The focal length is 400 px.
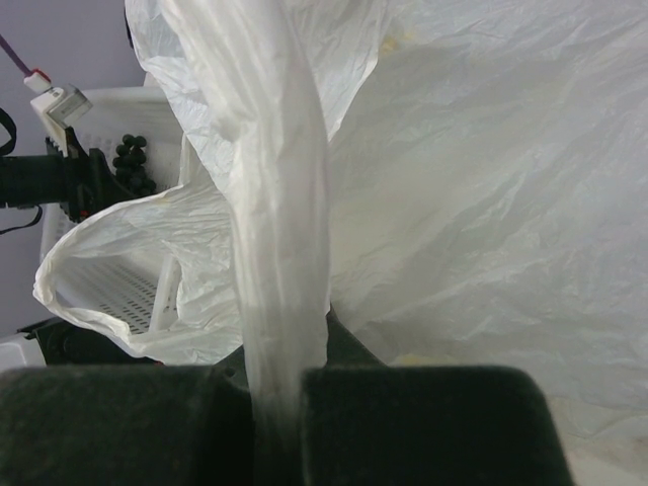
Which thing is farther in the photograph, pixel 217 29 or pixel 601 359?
pixel 601 359

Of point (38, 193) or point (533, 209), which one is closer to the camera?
point (533, 209)

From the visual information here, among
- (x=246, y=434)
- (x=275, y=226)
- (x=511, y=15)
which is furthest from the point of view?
(x=511, y=15)

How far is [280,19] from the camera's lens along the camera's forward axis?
3.12 inches

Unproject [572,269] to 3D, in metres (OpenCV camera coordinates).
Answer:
(0.157, 0.016, 0.252)

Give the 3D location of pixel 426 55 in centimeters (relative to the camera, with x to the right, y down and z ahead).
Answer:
(7.6, -14.5, 30.0)

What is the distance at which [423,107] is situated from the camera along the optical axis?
0.997 feet

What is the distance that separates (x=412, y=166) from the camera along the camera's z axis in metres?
0.300

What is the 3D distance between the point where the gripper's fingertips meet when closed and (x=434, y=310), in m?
0.145

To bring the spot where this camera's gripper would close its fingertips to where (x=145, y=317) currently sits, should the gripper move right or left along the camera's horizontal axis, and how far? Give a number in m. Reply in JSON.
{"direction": "left", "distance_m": 0.193}

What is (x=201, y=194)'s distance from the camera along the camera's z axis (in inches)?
9.47

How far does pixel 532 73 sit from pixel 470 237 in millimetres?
125

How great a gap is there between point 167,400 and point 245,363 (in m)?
0.048

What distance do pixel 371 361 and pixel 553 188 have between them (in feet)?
0.785

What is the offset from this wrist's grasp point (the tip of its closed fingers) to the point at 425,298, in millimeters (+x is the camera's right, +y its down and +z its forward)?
(74, 17, 124)

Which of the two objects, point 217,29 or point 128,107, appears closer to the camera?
point 217,29

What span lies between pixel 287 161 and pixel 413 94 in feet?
0.850

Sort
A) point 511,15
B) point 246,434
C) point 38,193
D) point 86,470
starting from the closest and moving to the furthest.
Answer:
point 86,470
point 246,434
point 511,15
point 38,193

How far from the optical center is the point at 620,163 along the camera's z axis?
245mm

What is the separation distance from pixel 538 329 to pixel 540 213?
0.077 meters

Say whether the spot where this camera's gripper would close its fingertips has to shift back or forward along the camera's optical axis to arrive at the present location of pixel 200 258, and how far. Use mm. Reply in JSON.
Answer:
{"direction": "forward", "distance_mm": 97}

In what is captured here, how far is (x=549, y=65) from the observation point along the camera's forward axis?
27.3 centimetres

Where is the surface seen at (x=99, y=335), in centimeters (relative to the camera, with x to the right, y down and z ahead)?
(-27.0, 10.8, 46.9)

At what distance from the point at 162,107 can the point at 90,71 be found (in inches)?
12.72

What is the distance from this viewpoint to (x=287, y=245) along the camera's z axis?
3.02 inches

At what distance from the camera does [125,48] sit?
665 millimetres

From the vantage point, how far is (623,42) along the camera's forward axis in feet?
0.812
